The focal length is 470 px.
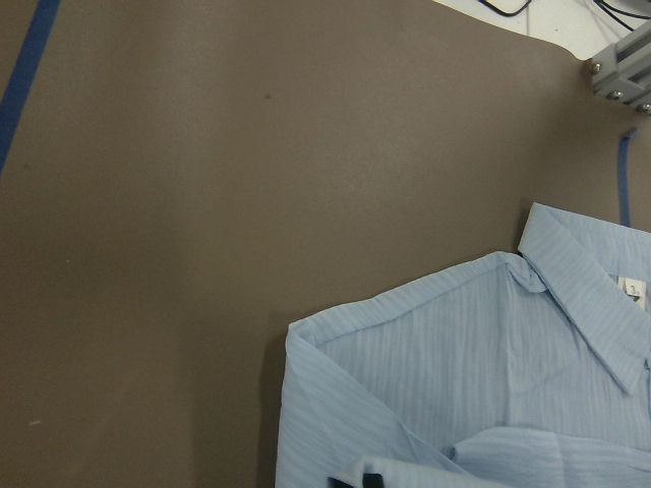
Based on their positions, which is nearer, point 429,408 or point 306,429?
point 306,429

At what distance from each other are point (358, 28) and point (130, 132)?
162mm

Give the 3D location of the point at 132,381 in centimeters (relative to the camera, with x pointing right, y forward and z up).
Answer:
(-8.7, 21.4, -6.1)

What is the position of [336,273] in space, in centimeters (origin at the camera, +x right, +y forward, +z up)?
(0.6, 26.1, -1.5)

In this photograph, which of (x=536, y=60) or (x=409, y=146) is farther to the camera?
(x=536, y=60)

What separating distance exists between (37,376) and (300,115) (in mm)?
188

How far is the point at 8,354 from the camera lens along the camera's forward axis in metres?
0.201

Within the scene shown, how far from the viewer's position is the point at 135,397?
21.3cm

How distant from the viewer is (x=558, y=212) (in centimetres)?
32.5

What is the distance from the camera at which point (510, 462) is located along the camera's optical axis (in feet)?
0.869

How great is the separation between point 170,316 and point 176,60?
14.0 centimetres

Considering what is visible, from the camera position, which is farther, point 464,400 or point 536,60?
point 536,60

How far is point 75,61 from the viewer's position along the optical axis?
241mm

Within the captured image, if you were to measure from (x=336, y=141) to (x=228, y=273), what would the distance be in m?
0.103

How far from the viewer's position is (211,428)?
0.722 ft

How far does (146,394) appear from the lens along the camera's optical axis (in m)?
0.214

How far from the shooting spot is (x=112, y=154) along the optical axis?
0.774 feet

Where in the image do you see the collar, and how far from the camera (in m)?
(586, 295), 0.314 m
